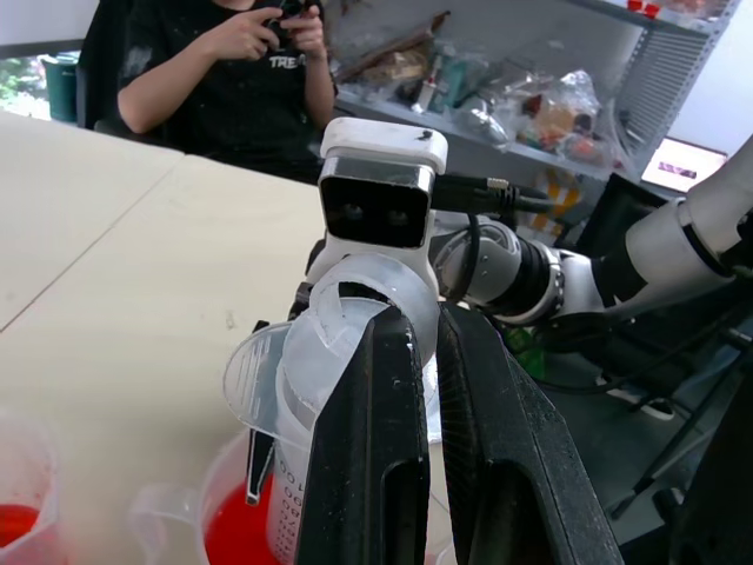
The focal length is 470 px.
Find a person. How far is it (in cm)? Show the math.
Pixel: (234, 72)
Opposite edges: (123, 52), (335, 95)
Apparent size = sqrt((335 - 123)^2 + (95 - 52)^2) = 216 px
True size: about 43.7 cm
Distance = focal length * true size / apparent size = 470 * 43.7 / 216 = 95.1 cm
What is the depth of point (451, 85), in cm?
142.6
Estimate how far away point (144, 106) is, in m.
0.89
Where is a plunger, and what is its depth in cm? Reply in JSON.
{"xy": [352, 301], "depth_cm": 13.1}
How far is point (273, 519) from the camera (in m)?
0.17
